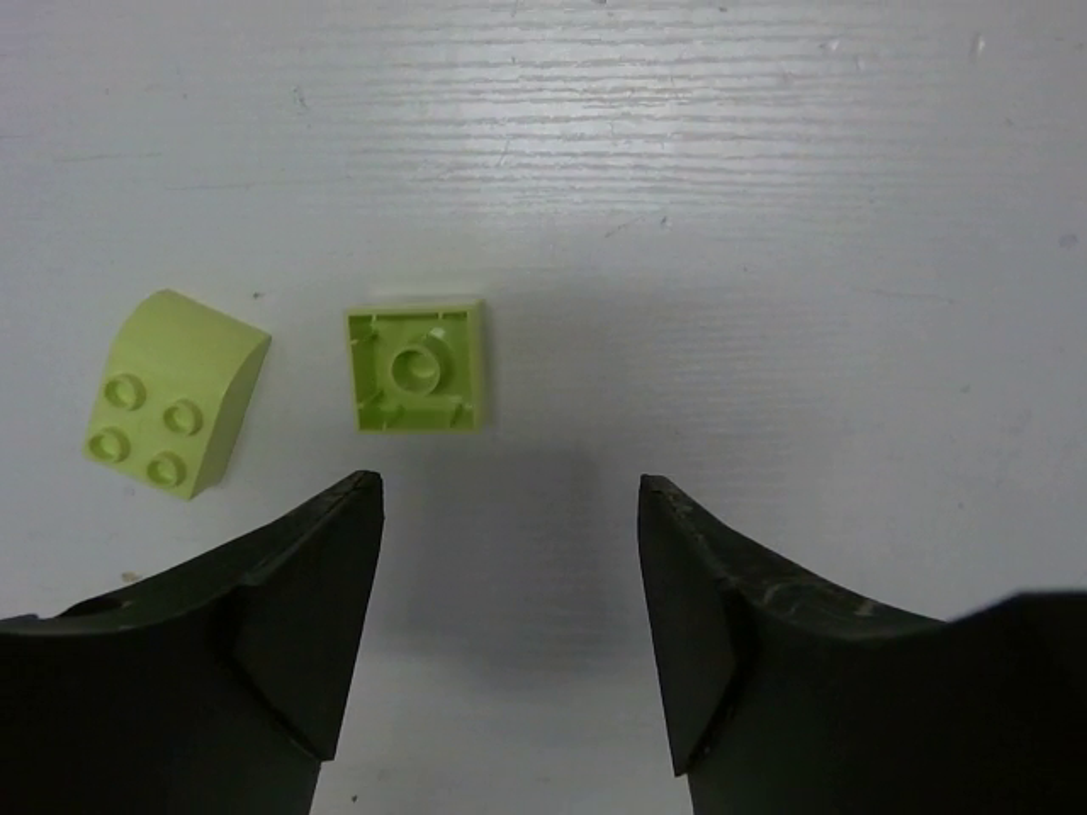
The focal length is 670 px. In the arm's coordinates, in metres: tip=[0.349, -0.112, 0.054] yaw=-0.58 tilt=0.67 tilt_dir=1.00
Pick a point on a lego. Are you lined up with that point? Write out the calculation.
Lego: pixel (182, 365)
Where the gripper would land if it went straight down: (515, 441)
Gap right in the image ~ -0.085 m
Gap up in the image ~ 0.024 m
Image right, in the arm's axes = (cos(yaw), sin(yaw)) = (cos(-0.58), sin(-0.58)) = (0.836, -0.548)
Image up, in the arm's axes = (-sin(yaw), cos(yaw)) = (0.548, 0.836)
Move = gap right * image right + gap up * image up = -0.085 * (0.836, -0.548) + 0.024 * (0.548, 0.836) = (-0.058, 0.067) m
Goal = tip + move = (0.349, -0.112) + (-0.058, 0.067) = (0.291, -0.045) m
Length of the move = sqrt((-0.058)**2 + 0.067**2) = 0.089 m
Lined up (within 0.02 m)? 0.089 >= 0.02, so no
